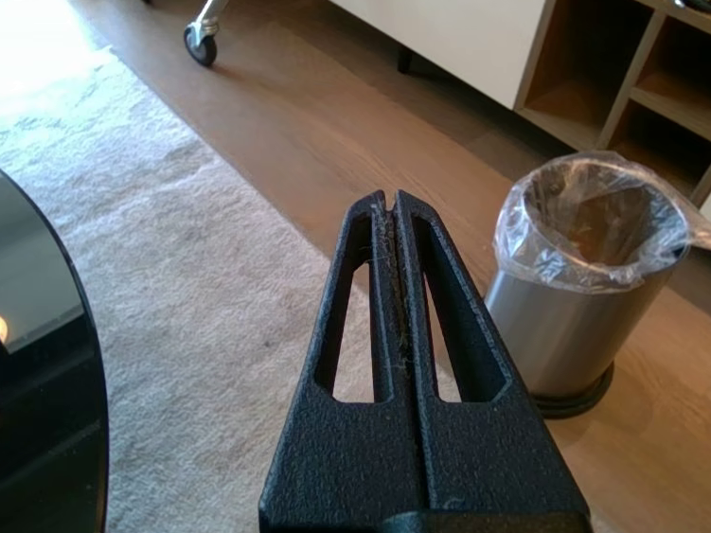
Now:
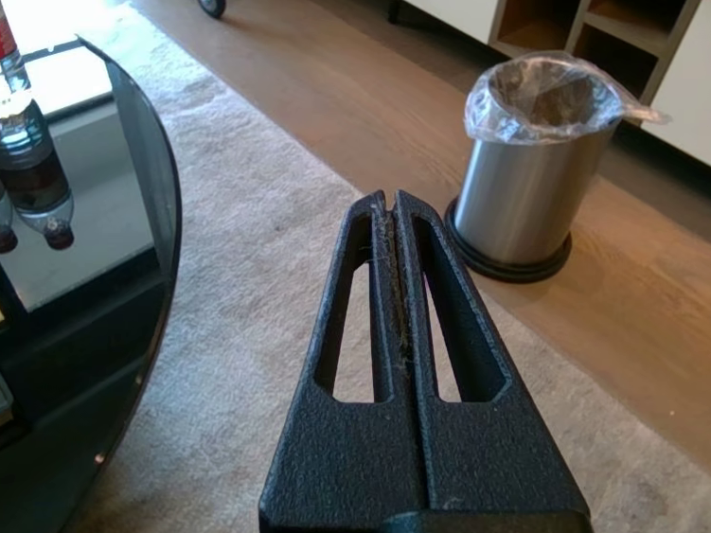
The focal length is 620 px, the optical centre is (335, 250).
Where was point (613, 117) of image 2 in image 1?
[679, 246]
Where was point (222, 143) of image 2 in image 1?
[207, 228]
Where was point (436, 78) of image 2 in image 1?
[452, 142]
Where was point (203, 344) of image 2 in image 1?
[172, 507]
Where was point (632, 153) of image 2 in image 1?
hidden
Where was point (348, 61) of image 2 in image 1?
[353, 119]
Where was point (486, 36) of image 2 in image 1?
[511, 102]
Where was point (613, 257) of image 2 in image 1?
[662, 380]
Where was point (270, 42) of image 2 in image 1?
[265, 96]
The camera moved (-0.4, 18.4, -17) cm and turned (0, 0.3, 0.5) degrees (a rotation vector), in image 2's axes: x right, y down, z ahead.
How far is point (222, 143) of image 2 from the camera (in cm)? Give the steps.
Match in image 1: (207, 228)
Lens distortion: small
Without the rotation = (207, 228) rotated by (0, -0.3, -0.5) degrees = (203, 229)
Shift in y = 229 - 143 = 86 px
Pixels from centre = 229 - 250 = -21 px
Depth = (focal length * move down - pixels from centre * move ahead) / shift = (620 * 18.4 - (-21) * (-17)) / 86 = (11408 - 357) / 86 = 11051 / 86 = 128.5 cm
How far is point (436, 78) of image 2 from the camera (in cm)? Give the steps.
Match in image 1: (452, 142)
Lens distortion: small
Without the rotation = (452, 142) rotated by (0, -0.3, -0.5) degrees = (448, 141)
Shift in y = 141 - 78 = 63 px
Pixels from centre = 141 - 250 = -109 px
Depth = (focal length * move down - pixels from centre * move ahead) / shift = (620 * 18.4 - (-109) * (-17)) / 63 = (11408 - 1853) / 63 = 9555 / 63 = 151.7 cm
